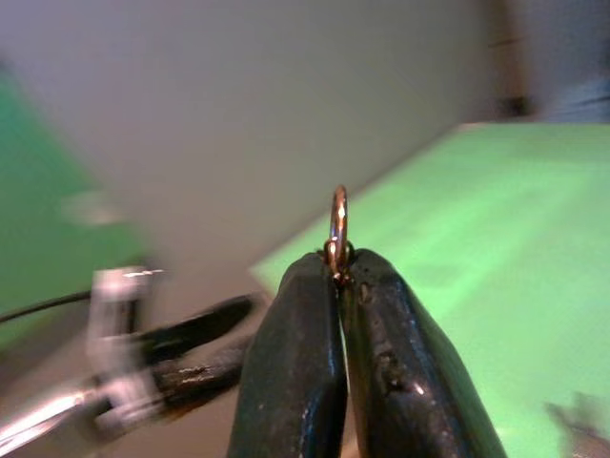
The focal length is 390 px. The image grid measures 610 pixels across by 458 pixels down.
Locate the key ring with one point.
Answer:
(336,220)

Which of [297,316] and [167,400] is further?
[167,400]

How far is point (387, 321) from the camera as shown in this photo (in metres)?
0.064

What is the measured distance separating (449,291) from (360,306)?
0.348m

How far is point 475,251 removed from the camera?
41.9cm

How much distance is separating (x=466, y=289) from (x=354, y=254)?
331 mm

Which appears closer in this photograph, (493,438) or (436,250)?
(493,438)

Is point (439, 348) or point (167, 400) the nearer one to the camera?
point (439, 348)

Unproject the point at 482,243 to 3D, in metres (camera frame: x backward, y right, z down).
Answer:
(-0.424, 0.199, 0.020)

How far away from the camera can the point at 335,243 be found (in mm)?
92

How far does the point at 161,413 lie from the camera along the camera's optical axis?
24.8 centimetres

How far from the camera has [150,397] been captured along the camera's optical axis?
0.246 meters

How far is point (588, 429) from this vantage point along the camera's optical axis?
0.237m

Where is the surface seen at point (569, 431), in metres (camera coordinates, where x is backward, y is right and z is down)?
(-0.240, 0.167, 0.129)

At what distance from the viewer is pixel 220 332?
30.9 centimetres

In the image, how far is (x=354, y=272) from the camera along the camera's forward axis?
0.080 m

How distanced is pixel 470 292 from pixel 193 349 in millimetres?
262
